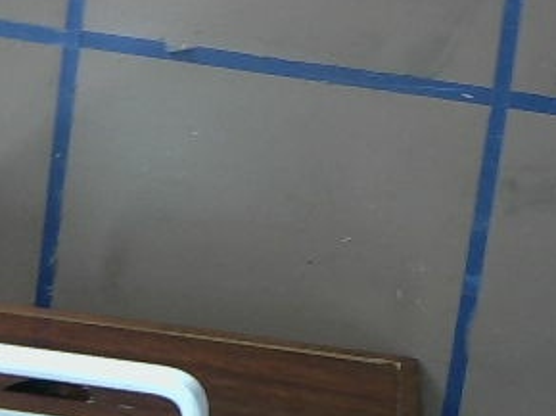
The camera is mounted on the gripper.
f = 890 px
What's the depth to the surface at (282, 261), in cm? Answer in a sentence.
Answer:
The surface at (282, 261) lies at roughly 51.0 centimetres from the camera.
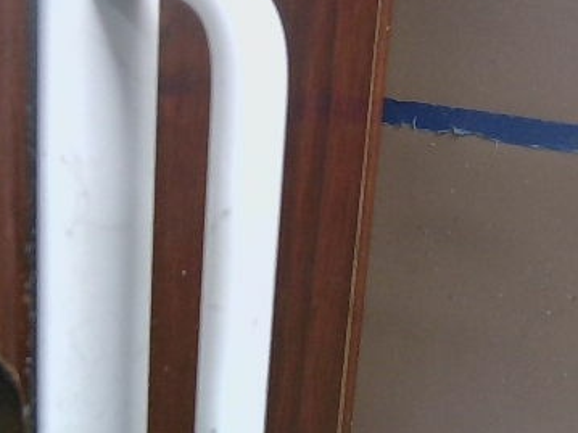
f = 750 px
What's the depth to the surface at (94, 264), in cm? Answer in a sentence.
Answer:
The surface at (94, 264) lies at roughly 13.1 centimetres from the camera.
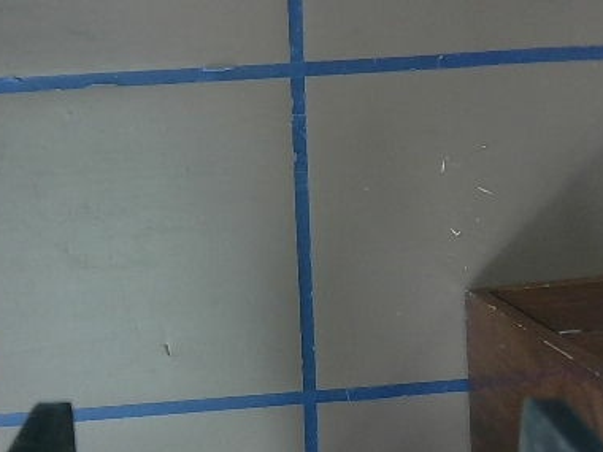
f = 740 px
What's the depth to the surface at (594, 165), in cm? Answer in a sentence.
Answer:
The surface at (594, 165) lies at roughly 54.5 centimetres from the camera.
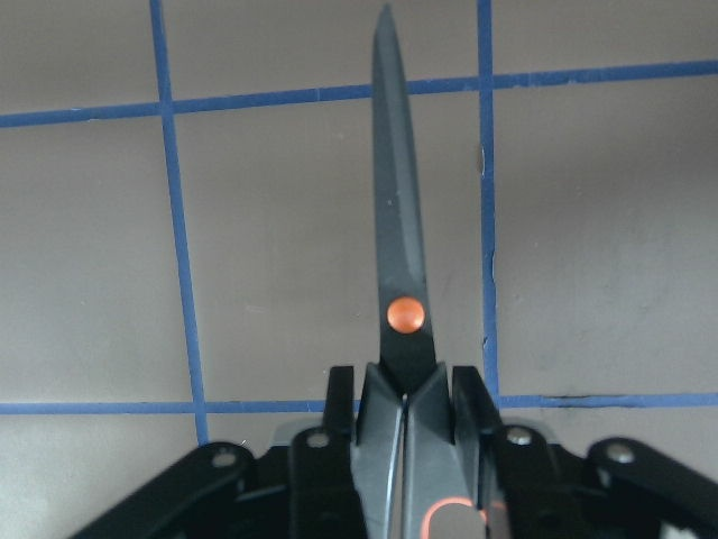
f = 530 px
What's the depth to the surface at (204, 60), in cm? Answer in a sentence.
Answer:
The surface at (204, 60) lies at roughly 38.8 centimetres from the camera.
